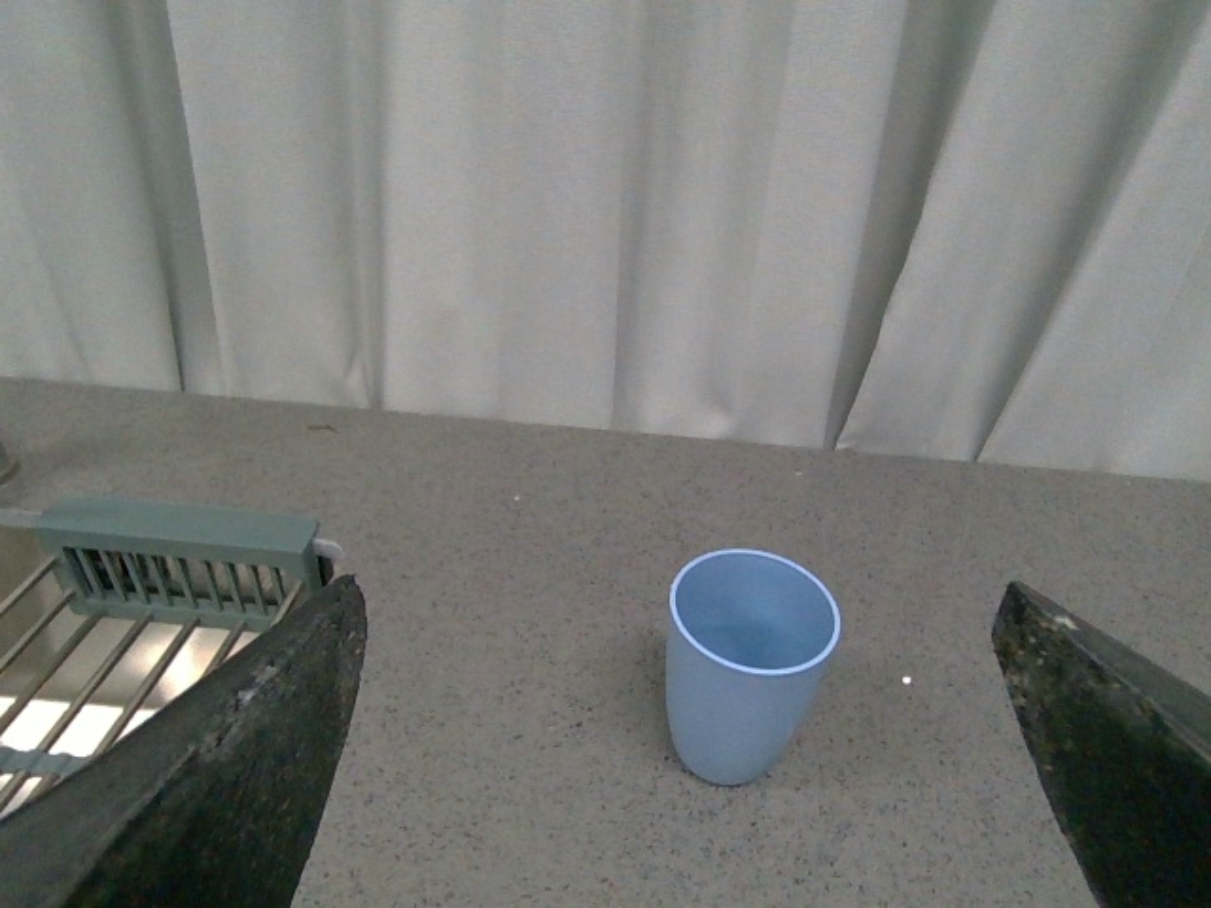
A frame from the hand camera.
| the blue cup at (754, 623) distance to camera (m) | 0.395 |
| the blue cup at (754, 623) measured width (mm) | 72 |
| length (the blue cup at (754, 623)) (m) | 0.111 |
